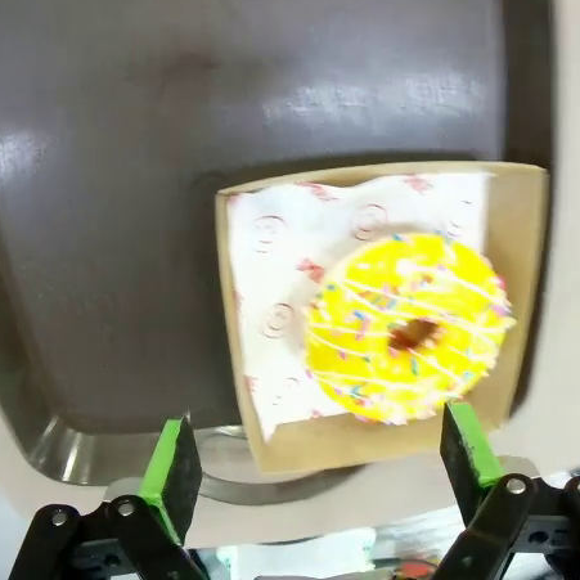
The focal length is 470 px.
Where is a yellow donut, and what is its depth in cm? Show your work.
Location: (408, 329)
Edges: (329, 396), (480, 255)
Apparent size = sqrt((480 - 329)^2 + (396 - 255)^2) = 207 px
Physical size ≈ 9.1 cm
Depth = focal length * physical size / apparent size = 470 * 9.1 / 207 = 20.7 cm
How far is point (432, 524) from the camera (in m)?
0.519
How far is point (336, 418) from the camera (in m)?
0.237
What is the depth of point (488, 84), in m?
0.190
